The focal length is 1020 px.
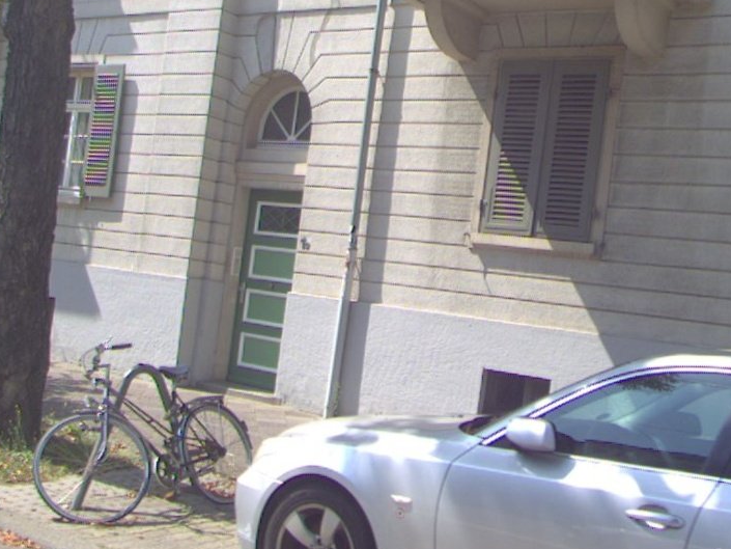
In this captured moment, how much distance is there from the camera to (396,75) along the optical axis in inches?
436

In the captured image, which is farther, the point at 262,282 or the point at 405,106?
the point at 262,282

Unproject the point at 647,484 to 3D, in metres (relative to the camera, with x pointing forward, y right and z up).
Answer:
(3.73, 1.05, -0.75)

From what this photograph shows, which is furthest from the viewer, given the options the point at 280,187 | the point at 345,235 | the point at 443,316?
the point at 280,187

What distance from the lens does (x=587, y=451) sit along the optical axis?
410 cm

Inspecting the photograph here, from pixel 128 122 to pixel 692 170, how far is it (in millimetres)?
7360

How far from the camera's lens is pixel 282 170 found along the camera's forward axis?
12166 millimetres

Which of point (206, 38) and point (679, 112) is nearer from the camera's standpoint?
point (679, 112)

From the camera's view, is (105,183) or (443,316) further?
(105,183)

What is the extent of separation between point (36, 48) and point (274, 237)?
542 cm

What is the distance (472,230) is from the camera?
406 inches

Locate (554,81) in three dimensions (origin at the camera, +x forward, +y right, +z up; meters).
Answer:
(9.87, 1.84, 1.80)

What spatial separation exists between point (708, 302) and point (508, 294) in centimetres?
201

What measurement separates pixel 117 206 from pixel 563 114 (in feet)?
20.1

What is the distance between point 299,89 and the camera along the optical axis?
12.5 m

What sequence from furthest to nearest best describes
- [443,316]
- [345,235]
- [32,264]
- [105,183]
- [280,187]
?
[105,183] → [280,187] → [345,235] → [443,316] → [32,264]

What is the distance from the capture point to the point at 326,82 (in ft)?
38.4

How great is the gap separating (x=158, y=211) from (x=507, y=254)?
4.82 meters

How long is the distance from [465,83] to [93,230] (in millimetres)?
5567

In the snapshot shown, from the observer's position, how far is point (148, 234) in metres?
12.8

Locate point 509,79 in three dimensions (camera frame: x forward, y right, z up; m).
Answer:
(10.18, 1.46, 1.87)

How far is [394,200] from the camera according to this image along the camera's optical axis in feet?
35.9

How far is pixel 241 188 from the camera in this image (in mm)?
12639
